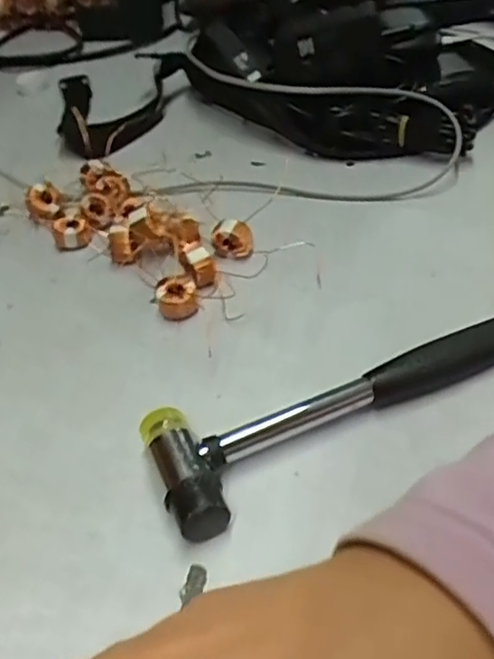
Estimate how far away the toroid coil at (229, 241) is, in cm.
39.3
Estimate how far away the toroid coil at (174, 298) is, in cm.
36.0
